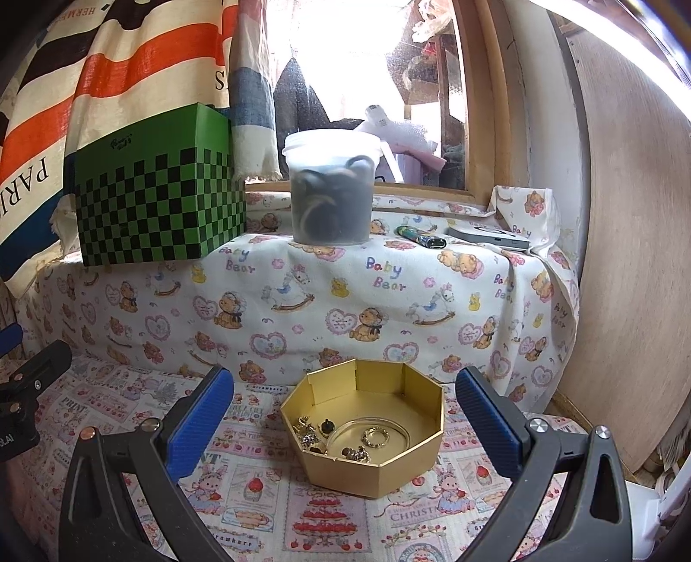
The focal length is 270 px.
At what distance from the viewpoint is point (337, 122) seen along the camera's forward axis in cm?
44.8

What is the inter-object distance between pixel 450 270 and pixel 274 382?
0.683ft

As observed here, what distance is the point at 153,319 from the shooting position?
9.12 inches

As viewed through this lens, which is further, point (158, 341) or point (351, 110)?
point (351, 110)

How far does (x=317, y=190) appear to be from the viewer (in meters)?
0.218

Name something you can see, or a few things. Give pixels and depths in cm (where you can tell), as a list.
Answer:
- green checkered box [160,202]: 17.2 cm
- gold ring [376,436]
- wooden panel [626,259]
- gold octagonal box [410,465]: 14.0 cm
- lidded plastic tub [331,189]: 21.7 cm
- lighter [421,235]: 25.1 cm

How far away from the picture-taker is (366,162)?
0.701ft

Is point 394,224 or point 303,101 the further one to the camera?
point 303,101

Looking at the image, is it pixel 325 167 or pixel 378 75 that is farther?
pixel 378 75

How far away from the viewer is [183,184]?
16.9cm

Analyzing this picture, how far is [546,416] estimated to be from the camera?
8.26 inches

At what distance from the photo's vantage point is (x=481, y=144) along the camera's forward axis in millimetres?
334

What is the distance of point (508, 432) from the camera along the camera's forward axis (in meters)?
0.061

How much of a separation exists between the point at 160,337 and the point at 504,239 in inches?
15.75

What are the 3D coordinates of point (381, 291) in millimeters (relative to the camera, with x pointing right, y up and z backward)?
(31, 0, -228)

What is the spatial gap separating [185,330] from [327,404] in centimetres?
16.4

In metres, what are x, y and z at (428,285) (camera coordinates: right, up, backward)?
(0.072, 0.005, -0.225)

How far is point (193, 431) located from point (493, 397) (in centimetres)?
10.2
